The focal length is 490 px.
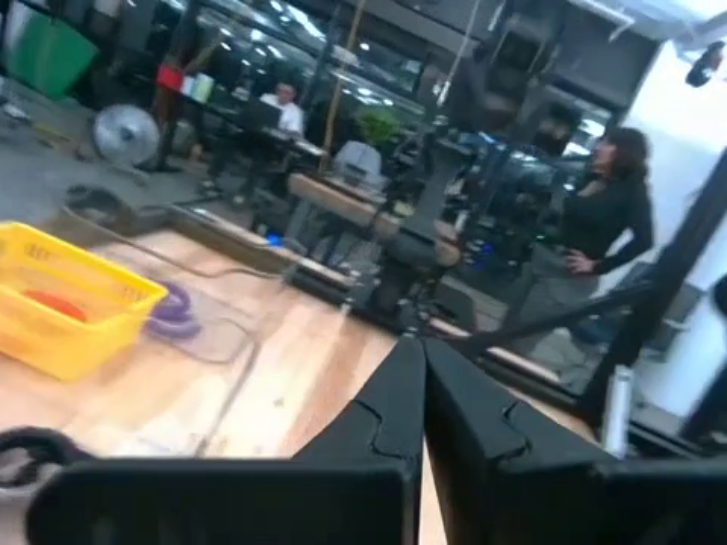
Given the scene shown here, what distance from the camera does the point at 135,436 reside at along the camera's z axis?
0.348 m

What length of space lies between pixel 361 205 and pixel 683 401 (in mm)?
3318

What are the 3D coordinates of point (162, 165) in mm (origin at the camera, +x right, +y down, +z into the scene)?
(-1916, -1021, 4749)

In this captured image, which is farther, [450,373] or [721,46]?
[721,46]

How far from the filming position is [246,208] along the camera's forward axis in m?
4.573

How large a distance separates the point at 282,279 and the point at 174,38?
4.376m

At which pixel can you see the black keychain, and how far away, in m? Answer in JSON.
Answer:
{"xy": [21, 448], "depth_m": 0.281}

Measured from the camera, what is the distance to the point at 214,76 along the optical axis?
4366 mm

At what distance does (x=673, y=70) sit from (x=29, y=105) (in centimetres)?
548.9

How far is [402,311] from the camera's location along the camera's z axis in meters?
0.787

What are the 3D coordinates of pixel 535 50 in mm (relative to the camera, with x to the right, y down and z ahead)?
(185, -239, 521)

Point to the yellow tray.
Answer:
[28,295]

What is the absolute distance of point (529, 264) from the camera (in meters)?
2.161

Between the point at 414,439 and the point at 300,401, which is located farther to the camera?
the point at 300,401

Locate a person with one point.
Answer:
(615, 205)

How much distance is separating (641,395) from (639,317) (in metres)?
4.204

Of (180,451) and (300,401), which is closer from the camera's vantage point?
(180,451)

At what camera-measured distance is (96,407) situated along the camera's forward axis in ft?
1.179

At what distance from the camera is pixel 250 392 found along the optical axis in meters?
0.460

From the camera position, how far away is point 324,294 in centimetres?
78.1
